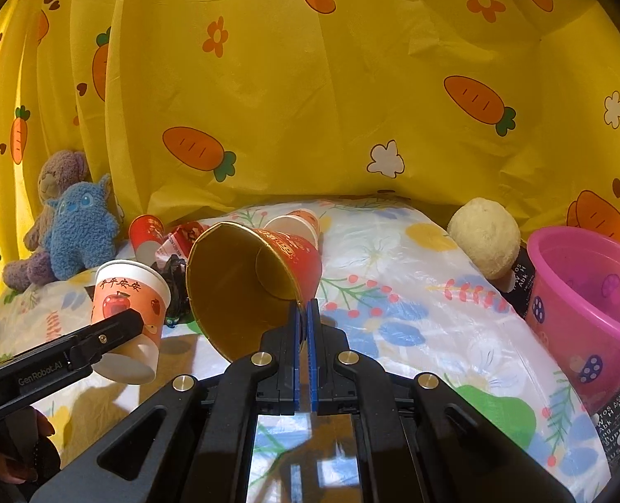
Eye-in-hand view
Along the camera's viewing axis, the spot at pixel column 453, row 77 is 0.335 metres out.
The camera is separated from the spot at pixel column 264, row 323 by 0.158 metres.
Depth-wise, the spot at pixel column 132, row 139 exceeds the spot at pixel column 493, row 356 by 0.168 metres.
For the spot at pixel column 219, row 332 versus the spot at pixel column 347, row 221, the deeper object is the spot at pixel column 347, row 221.
The estimated depth of the spot at pixel column 204, row 110 from the camera is 0.397 metres.
